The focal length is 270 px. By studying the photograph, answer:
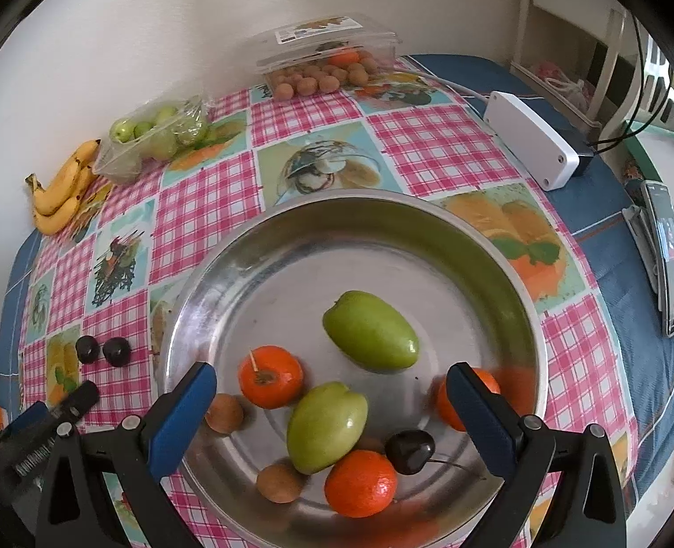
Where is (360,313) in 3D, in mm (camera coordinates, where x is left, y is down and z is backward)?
(-12, 20, -141)

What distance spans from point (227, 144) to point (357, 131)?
5.70 inches

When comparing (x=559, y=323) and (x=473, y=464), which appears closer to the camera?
(x=473, y=464)

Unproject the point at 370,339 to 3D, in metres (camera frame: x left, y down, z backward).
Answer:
(-0.017, 0.034, -0.136)

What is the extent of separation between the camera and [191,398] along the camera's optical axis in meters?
0.080

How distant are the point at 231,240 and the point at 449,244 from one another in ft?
0.462

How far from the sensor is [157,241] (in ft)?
0.742

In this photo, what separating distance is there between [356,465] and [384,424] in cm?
3.7

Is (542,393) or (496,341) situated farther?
(496,341)

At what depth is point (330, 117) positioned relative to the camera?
260 mm

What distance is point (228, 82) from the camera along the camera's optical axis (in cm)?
32.6

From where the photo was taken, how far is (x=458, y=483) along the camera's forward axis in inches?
4.34

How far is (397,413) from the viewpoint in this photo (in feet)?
0.468

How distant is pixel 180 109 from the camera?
303mm

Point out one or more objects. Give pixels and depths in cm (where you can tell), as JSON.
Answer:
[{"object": "cable", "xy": [458, 87]}, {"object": "metal tray", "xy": [285, 229], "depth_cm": 17.9}]

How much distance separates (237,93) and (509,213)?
16.15 inches

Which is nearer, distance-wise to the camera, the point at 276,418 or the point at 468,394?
the point at 468,394

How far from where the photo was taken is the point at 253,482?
0.418 ft
